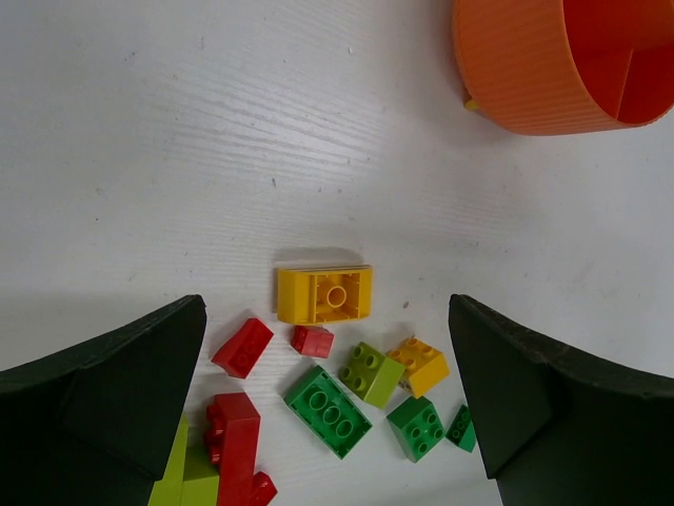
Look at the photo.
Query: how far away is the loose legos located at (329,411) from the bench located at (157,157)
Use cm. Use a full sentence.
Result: The direct distance between the bench located at (157,157) and the loose legos located at (329,411) works out to 19 centimetres.
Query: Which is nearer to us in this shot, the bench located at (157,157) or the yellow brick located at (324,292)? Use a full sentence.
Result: Looking at the bench located at (157,157) and the yellow brick located at (324,292), the camera sits closer to the bench.
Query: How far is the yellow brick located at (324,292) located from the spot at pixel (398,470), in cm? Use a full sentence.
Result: As the crow flies, the yellow brick located at (324,292) to the spot at pixel (398,470) is 18 centimetres.
